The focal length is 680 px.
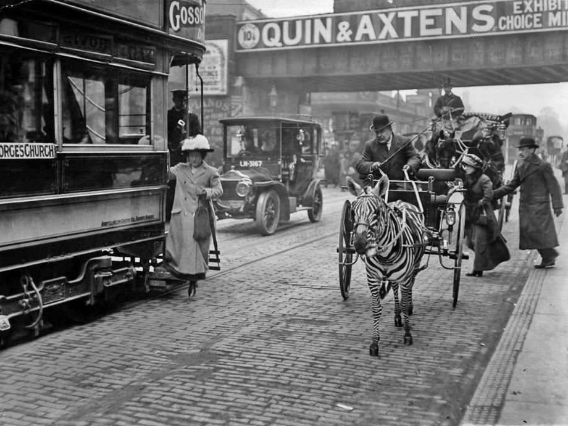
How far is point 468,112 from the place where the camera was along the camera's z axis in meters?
15.9

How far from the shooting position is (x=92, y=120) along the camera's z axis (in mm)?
6951

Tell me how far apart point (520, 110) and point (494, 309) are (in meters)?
32.4

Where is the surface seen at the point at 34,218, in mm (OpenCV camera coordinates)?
(-2248, 47, 6154)

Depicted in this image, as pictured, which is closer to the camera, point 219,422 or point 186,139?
point 219,422

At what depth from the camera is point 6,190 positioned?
19.0 ft

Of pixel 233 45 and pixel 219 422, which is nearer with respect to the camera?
pixel 219 422

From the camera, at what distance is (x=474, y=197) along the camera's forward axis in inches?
379

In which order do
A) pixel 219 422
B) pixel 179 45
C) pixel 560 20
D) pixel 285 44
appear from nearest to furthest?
pixel 219 422 → pixel 179 45 → pixel 560 20 → pixel 285 44

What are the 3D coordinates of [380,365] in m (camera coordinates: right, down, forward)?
(0.80, 1.28, 5.71)

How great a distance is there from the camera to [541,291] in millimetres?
8536

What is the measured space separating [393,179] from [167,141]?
272 cm

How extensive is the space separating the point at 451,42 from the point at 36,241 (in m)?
22.2

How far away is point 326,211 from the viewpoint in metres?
20.1

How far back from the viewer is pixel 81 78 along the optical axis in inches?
264

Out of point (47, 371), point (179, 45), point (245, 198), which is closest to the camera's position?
point (47, 371)

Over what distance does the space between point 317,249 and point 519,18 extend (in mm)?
15503

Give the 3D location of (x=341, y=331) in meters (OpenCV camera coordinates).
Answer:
(0.57, 1.17, 6.77)

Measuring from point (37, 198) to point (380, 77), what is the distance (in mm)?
24305

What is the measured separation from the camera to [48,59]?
6.26 metres

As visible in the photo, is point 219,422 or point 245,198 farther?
point 245,198

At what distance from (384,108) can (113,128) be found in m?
50.7

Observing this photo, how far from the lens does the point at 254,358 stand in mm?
5875
